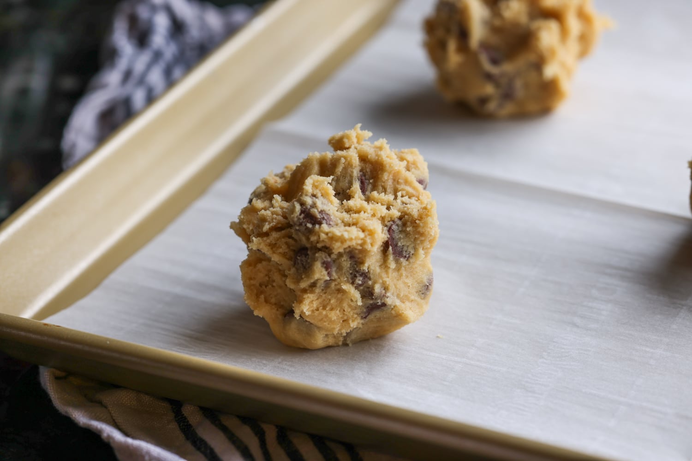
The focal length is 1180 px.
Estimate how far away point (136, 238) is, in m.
0.334
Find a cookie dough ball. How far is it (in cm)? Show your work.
Position in the image: (340, 243)
Endpoints: (280, 339), (402, 150)
Size in pixels = √((402 − 280)² + (339 − 150)²) = 225 px
Actual size ≈ 5.3 cm
Depth = focal length × actual size / size in pixels = 1180 × 5.3 / 225 = 27.8 cm
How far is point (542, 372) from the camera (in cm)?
27.3
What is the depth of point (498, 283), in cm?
30.5
